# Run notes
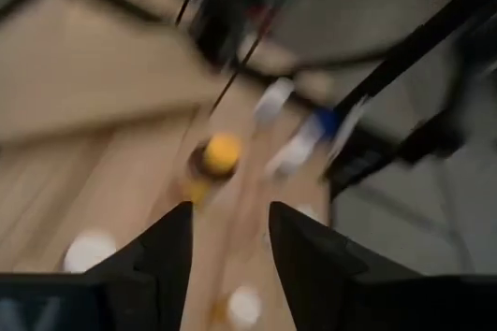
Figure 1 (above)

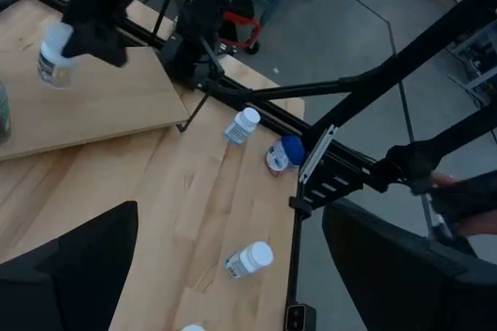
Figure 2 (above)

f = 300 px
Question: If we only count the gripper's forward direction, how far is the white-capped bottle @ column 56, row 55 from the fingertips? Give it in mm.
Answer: approx. 346 millimeters

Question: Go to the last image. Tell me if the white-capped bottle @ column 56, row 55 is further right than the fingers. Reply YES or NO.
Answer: NO

